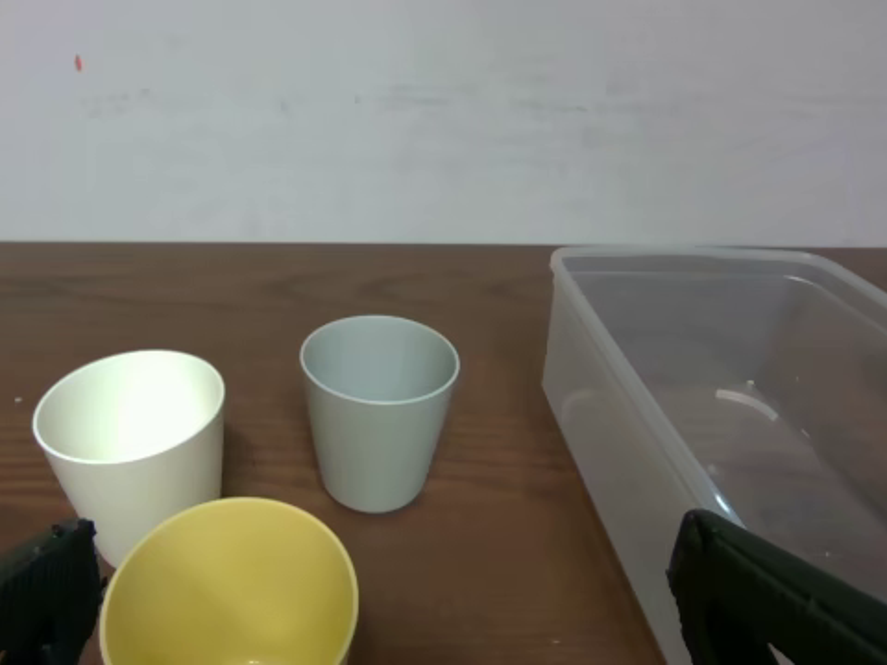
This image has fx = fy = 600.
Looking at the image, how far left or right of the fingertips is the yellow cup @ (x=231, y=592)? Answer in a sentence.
The horizontal offset in the image from the tool tip to the yellow cup @ (x=231, y=592) is 5.3 cm left.
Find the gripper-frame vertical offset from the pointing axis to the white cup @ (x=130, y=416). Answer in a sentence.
In the tool frame, the vertical correction needed to align with the white cup @ (x=130, y=416) is 9.3 cm down.
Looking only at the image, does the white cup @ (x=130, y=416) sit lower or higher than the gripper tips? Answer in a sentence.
The white cup @ (x=130, y=416) is higher in the image.
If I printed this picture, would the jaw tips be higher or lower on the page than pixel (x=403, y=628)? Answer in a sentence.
In the picture, the jaw tips appear higher than pixel (x=403, y=628).
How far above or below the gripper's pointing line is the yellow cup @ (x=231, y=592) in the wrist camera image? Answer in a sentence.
In the gripper frame, the vertical correction needed to align with the yellow cup @ (x=231, y=592) is 11.5 cm down.
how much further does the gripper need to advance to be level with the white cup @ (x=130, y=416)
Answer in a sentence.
The approach depth from the fingertips to the white cup @ (x=130, y=416) is about 17.4 cm.
